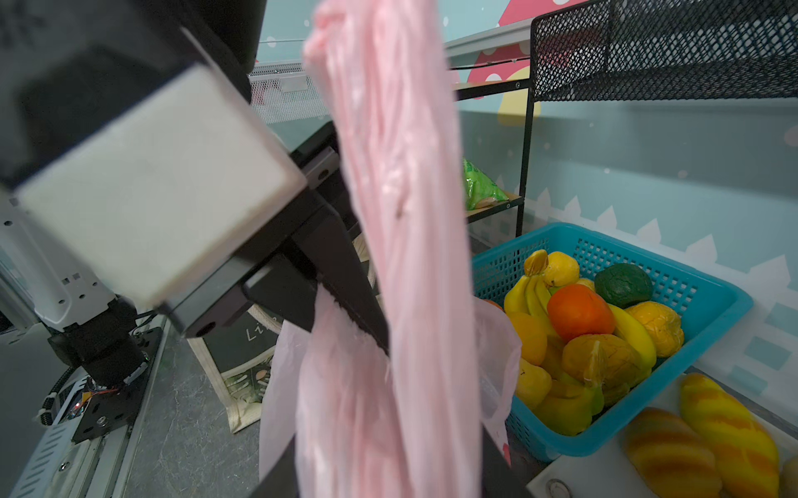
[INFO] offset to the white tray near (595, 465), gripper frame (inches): 8.6 right; 9.8 down; 3.9 forward
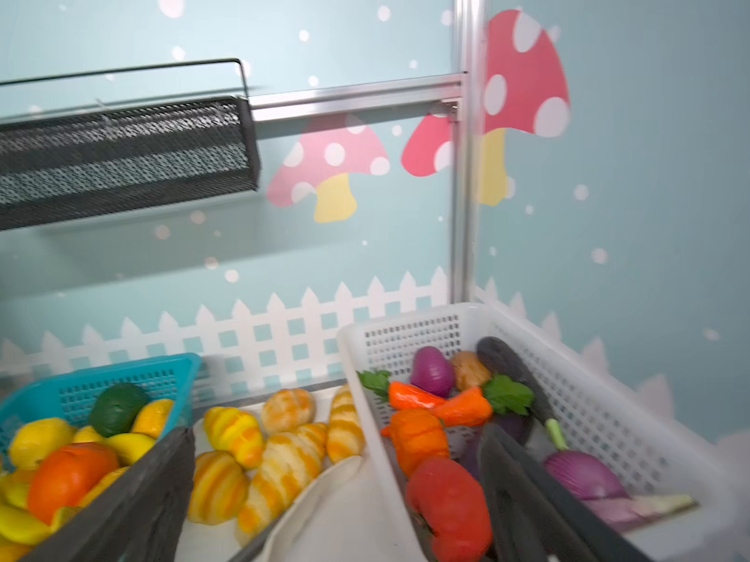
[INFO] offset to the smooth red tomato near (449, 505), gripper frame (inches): 3.9 right; 7.9 down; 3.6 forward
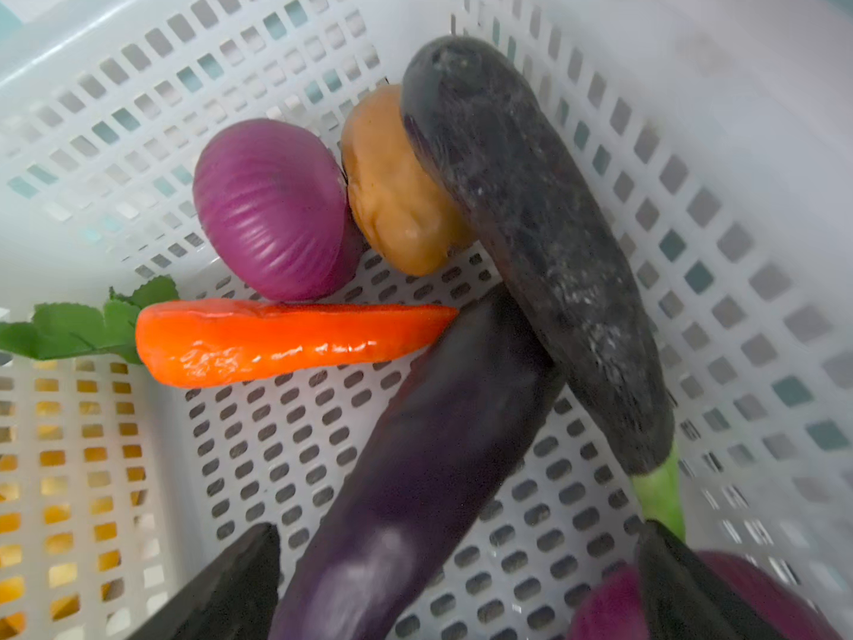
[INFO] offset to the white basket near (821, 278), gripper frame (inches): 2.8 right; 2.4 up; 0.4 forward
